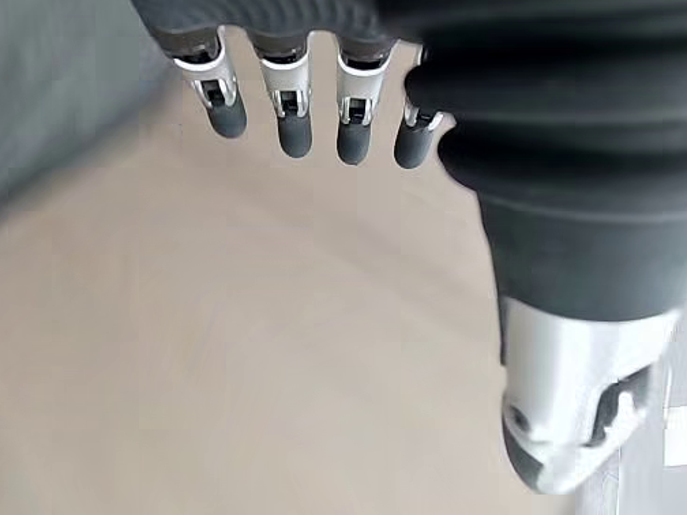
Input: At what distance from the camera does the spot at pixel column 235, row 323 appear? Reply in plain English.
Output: The spot at pixel column 235, row 323 is at a depth of 53.1 cm.
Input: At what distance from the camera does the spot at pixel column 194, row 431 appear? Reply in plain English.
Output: The spot at pixel column 194, row 431 is at a depth of 48.2 cm.
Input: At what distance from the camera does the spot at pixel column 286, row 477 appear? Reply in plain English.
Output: The spot at pixel column 286, row 477 is at a depth of 43.9 cm.
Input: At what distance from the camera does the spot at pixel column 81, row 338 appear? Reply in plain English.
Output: The spot at pixel column 81, row 338 is at a depth of 57.6 cm.
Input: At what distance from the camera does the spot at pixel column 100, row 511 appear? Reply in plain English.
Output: The spot at pixel column 100, row 511 is at a depth of 47.7 cm.
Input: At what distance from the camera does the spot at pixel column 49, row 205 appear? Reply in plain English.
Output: The spot at pixel column 49, row 205 is at a depth of 71.4 cm.
